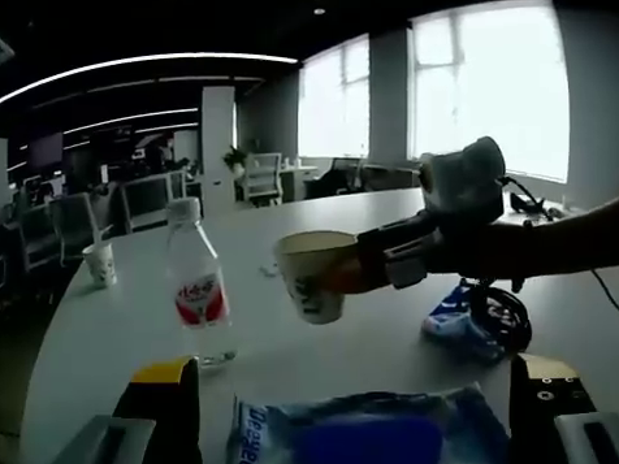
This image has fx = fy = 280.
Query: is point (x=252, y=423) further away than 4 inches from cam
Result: Yep.
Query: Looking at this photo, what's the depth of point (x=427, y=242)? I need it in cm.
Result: Maybe 22.7 centimetres.
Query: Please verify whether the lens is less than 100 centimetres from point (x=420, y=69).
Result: Nope.
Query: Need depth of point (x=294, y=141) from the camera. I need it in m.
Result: Close to 4.554 metres.
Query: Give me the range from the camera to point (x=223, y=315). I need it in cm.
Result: About 24.8 centimetres.
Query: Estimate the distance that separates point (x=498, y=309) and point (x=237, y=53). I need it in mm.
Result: I'd say 4388 millimetres.
